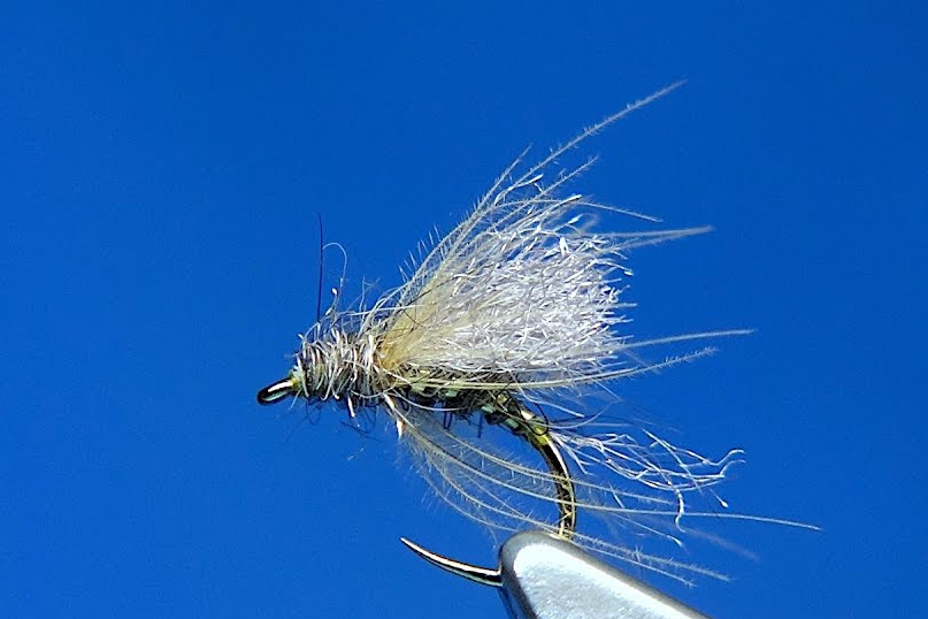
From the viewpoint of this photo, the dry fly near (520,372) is 6 centimetres away.
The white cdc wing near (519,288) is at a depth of 6 centimetres.
